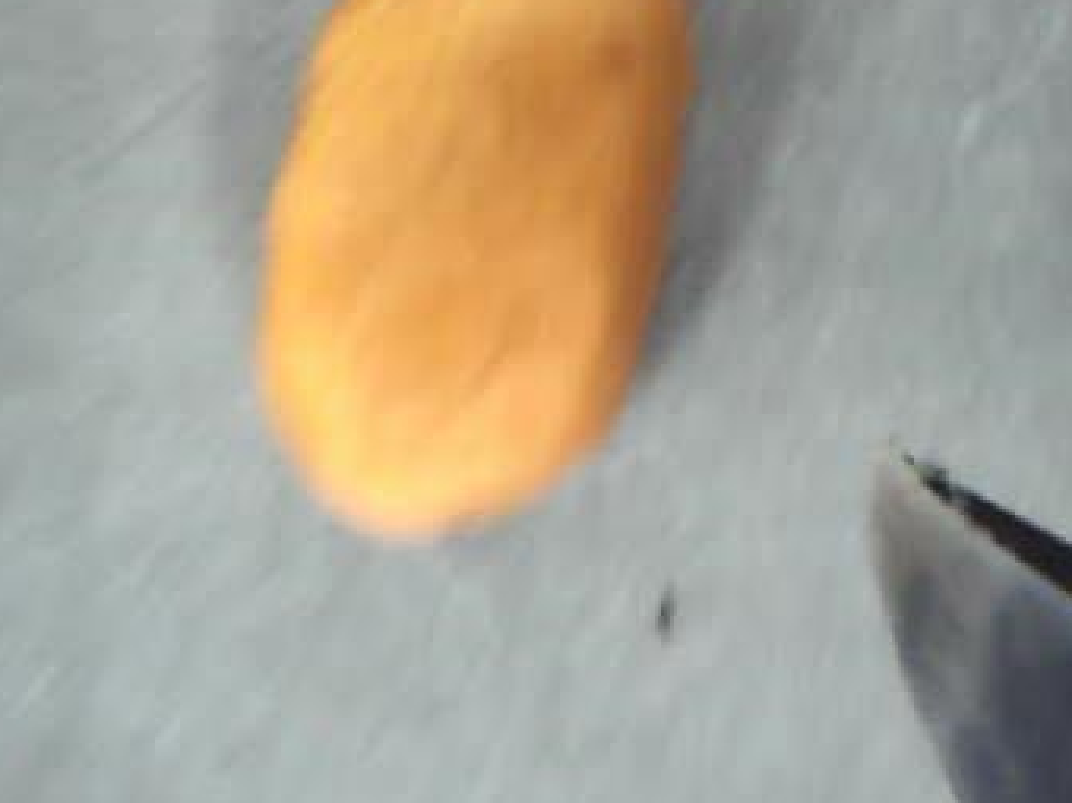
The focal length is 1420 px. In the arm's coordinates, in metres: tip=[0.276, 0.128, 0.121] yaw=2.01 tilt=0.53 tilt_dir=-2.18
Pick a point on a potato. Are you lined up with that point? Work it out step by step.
Potato: at (482, 207)
Going straight down, the gripper lands at: (562, 472)
Error right in the image ≈ -0.010 m
Error up in the image ≈ 0.036 m
Image right, in the arm's axes = (cos(yaw), sin(yaw)) = (cos(2.01), sin(2.01)) = (-0.425, 0.905)
Image up, in the arm's axes = (-sin(yaw), cos(yaw)) = (-0.905, -0.425)
Move = error right × image right + error up × image up = -0.010 × (-0.425, 0.905) + 0.036 × (-0.905, -0.425) = (-0.028, -0.024) m
New position = tip + move = (0.276, 0.128) + (-0.028, -0.024) = (0.248, 0.104) m
Distance to move = √((-0.028)² + (-0.024)²) = 0.037 m
Lined up (within 0.02 m)? 0.037 ≥ 0.02, so no
